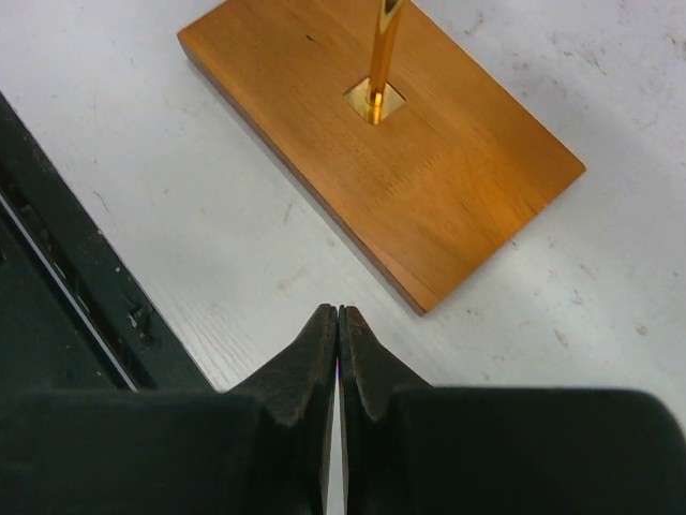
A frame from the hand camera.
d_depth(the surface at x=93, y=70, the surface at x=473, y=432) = 25.1 cm
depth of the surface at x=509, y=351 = 24.2 cm
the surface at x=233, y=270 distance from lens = 25.2 cm
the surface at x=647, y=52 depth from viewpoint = 28.9 cm
